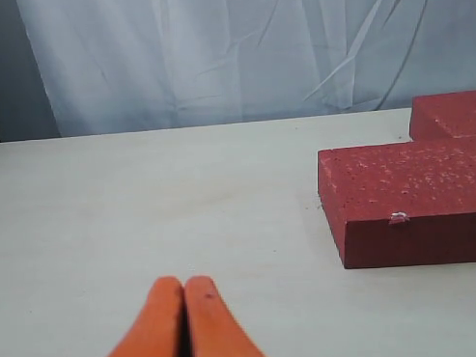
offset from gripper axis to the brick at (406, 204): 18cm right, then 7cm down
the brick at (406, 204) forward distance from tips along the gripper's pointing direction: 25cm
